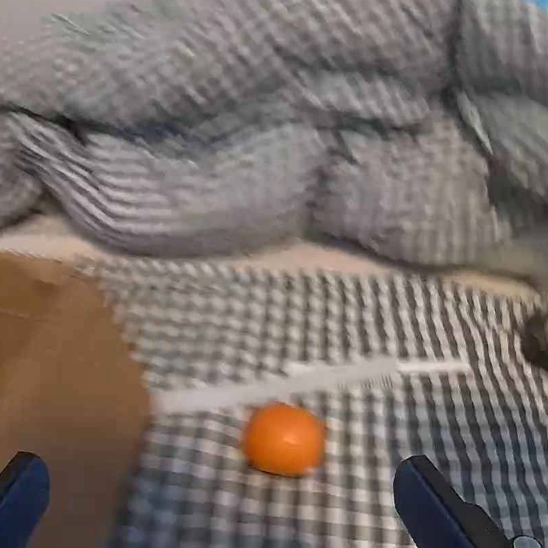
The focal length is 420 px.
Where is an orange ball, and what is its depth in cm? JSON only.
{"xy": [283, 439], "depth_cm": 26.1}
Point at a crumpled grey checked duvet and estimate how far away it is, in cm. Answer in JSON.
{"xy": [271, 144], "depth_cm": 40.3}
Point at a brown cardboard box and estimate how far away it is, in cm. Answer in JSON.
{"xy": [74, 349], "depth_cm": 18.8}
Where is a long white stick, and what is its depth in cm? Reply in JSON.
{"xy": [306, 383], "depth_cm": 32.9}
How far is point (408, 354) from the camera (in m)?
0.36
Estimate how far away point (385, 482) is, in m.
0.27
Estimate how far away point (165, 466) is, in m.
0.28
